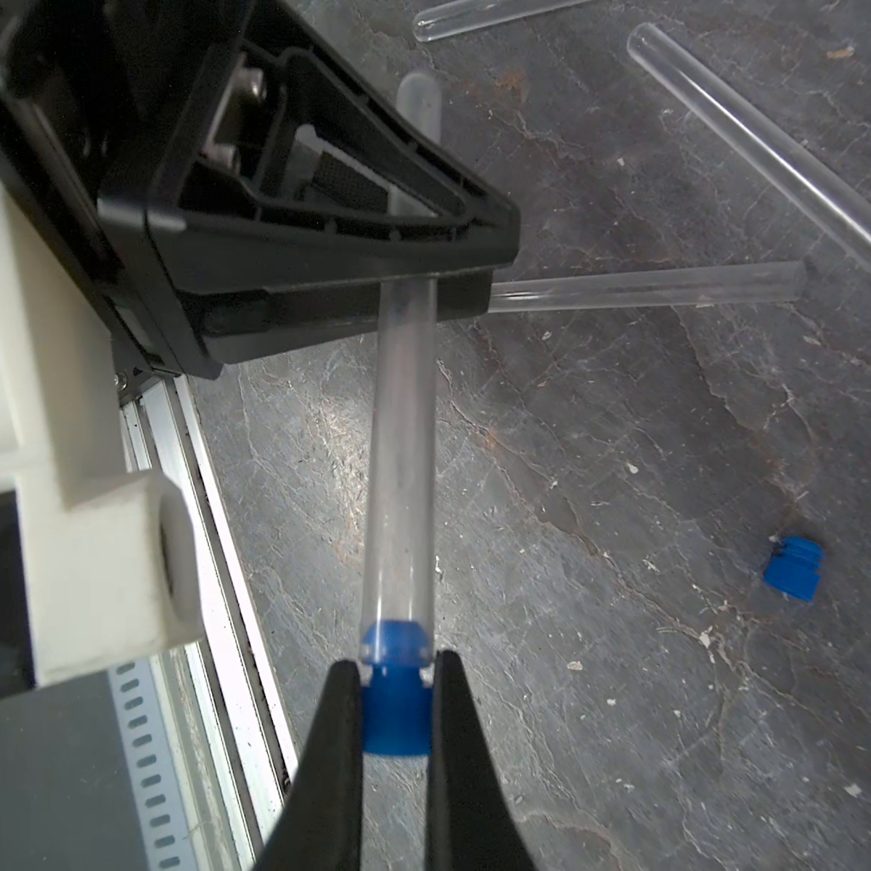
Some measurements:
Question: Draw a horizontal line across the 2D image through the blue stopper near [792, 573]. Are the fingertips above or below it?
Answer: In the 2D image, the fingertips are below the blue stopper near [792, 573].

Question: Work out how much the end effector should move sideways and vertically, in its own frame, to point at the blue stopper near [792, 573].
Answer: It's 15.9 cm to the right and 4.6 cm down in the gripper's frame.

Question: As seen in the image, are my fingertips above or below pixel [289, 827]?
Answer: The fingertips appear above pixel [289, 827] in the image.

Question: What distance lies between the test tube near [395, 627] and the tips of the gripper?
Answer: Looks like 1.5 cm.

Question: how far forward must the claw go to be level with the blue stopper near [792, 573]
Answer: Looks like 8.4 cm.

